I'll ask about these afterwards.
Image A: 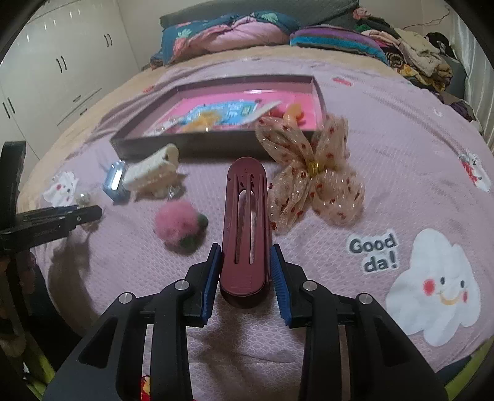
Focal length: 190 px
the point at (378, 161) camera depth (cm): 16.9
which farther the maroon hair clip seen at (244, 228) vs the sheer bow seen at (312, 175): sheer bow
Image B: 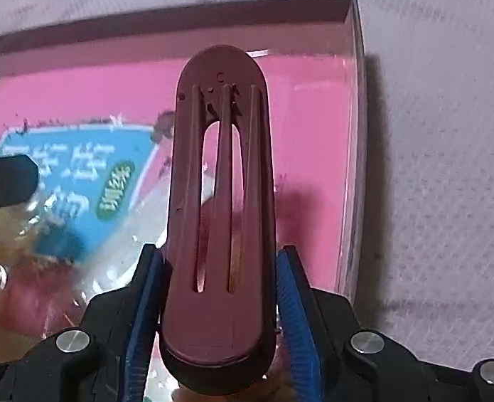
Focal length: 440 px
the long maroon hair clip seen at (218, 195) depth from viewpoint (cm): 12.6
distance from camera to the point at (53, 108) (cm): 26.0
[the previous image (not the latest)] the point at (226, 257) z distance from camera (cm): 10.8
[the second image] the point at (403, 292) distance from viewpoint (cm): 14.9
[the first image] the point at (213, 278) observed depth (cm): 8.8
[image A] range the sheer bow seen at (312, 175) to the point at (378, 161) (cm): 9.8
